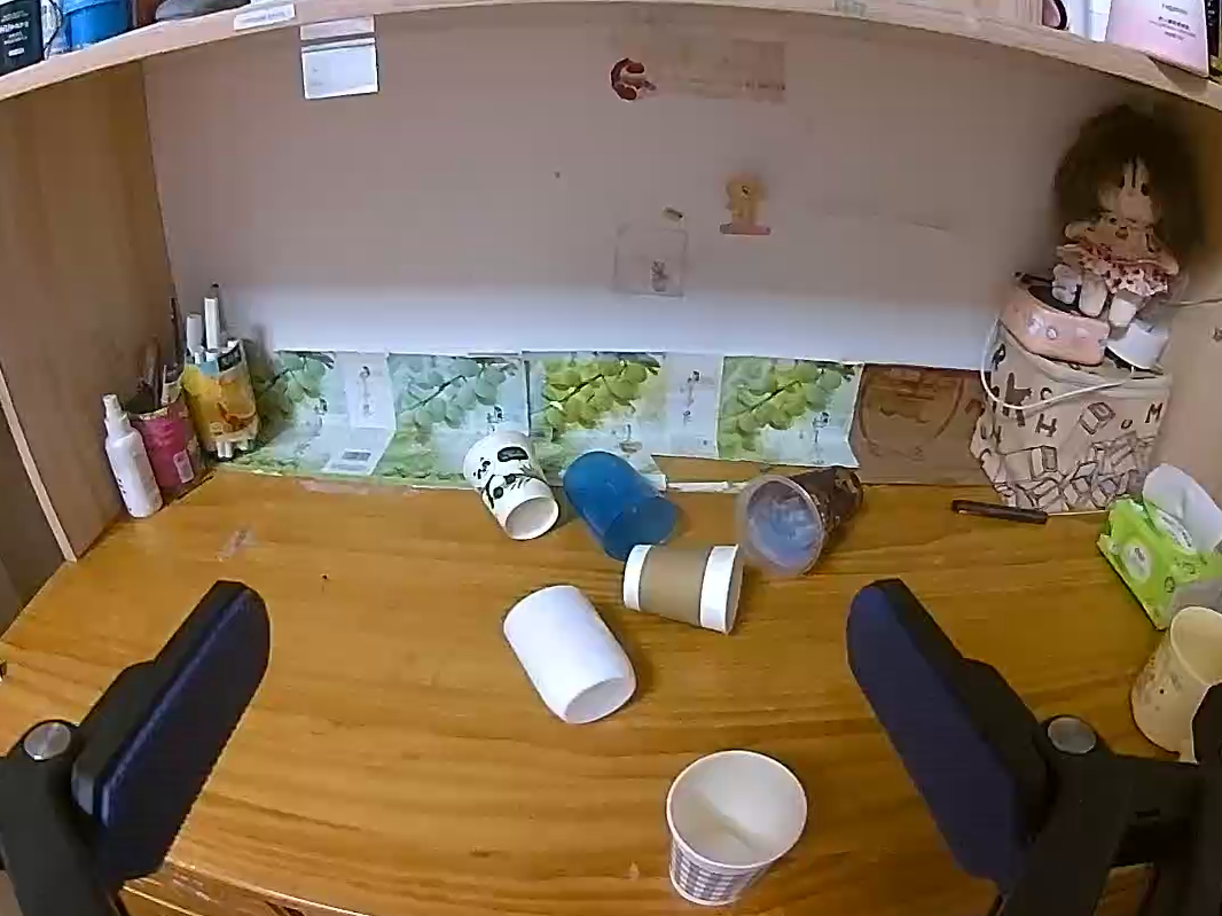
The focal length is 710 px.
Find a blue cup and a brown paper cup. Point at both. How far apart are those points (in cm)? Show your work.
Blue cup: pixel (616, 505), depth ≈ 60.5 cm
Brown paper cup: pixel (684, 585), depth ≈ 50.4 cm
Offset across the image ≈ 6.2 cm
Depth offset = 60.5 − 50.4 = 10.1 cm
Distance = √(offset across the image² + depth offset²) = √(6.2² + 10.1²) = 11.9 cm
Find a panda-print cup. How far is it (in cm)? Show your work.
Position in the image: (510, 483)
Edge pixels: (482, 439), (544, 534)
Apparent size = √((544 − 482)² + (534 − 439)²) = 113 px
Actual size ≈ 10.5 cm
Distance = focal length × actual size ÷ apparent size = 710 × 10.5 ÷ 113 = 66.0 cm
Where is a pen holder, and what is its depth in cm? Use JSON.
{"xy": [181, 424], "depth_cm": 68.5}
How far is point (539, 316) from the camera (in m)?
0.736
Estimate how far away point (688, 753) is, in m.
0.423
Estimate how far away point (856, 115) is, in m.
0.605
